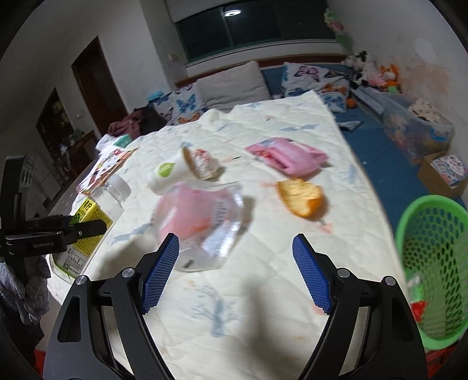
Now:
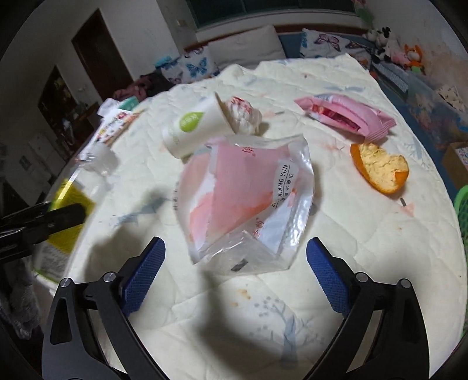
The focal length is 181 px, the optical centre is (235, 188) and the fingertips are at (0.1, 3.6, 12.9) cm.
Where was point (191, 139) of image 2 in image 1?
[166, 182]
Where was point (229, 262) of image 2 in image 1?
[181, 260]
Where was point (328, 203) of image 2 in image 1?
[255, 225]
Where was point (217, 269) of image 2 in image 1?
[175, 266]
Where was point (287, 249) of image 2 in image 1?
[220, 255]
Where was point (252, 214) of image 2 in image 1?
[194, 231]
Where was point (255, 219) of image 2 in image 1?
[200, 235]
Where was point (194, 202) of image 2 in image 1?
[162, 224]
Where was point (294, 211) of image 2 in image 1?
[227, 232]
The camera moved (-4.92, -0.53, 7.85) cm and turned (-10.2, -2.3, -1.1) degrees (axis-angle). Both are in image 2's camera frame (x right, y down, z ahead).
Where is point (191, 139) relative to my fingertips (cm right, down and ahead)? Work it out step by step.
In image 1: (166, 182)
Lens distortion: too large to triangulate
Depth by eye ≈ 20.1 cm
Right of the camera ≈ -5.1 cm
Down from the camera ≈ -5.8 cm
Offset = (right, down, depth) − fingertips = (-5.1, -5.8, 20.1) − (0.1, 3.6, 12.9) = (-5.2, -9.4, 7.2) cm
Between the fingers? no
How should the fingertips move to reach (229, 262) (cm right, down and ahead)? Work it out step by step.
In image 1: (181, 260)
Lens distortion: too large to triangulate
Depth by eye ≈ 12.0 cm
Right of the camera ≈ -0.4 cm
Down from the camera ≈ 5.2 cm
Offset = (right, down, depth) − fingertips = (-0.4, 5.2, 12.0) − (0.1, 3.6, 12.9) = (-0.5, 1.6, -0.9) cm
Between the fingers? maybe
